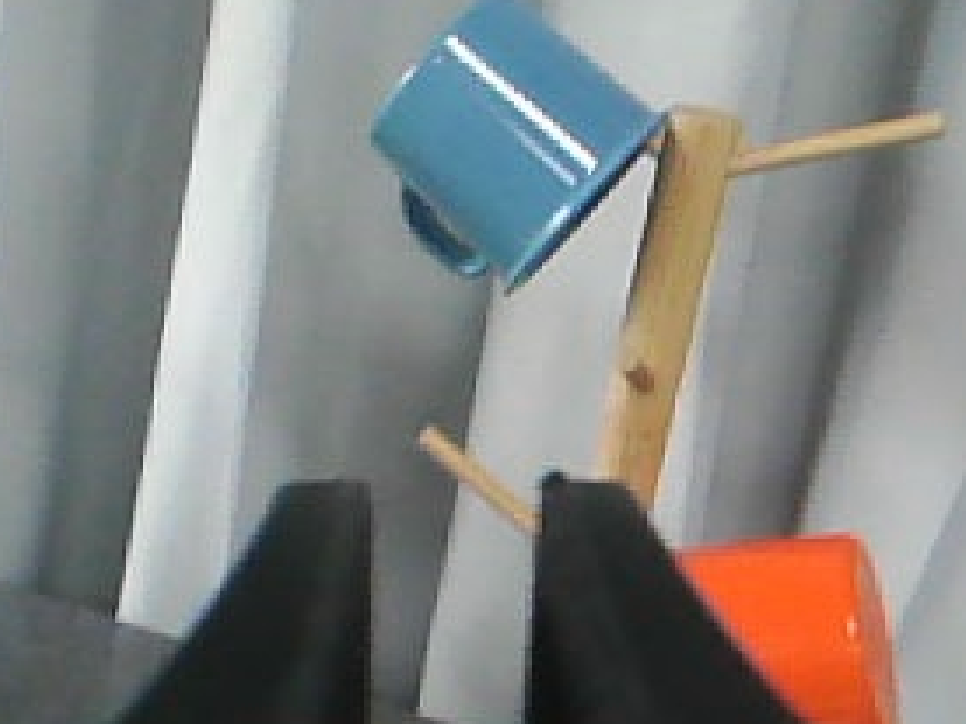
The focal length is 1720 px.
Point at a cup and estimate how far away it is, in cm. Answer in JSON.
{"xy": [509, 127], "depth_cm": 51.0}
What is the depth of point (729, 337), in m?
0.647
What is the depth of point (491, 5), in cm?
54.3
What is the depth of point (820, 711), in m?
0.522
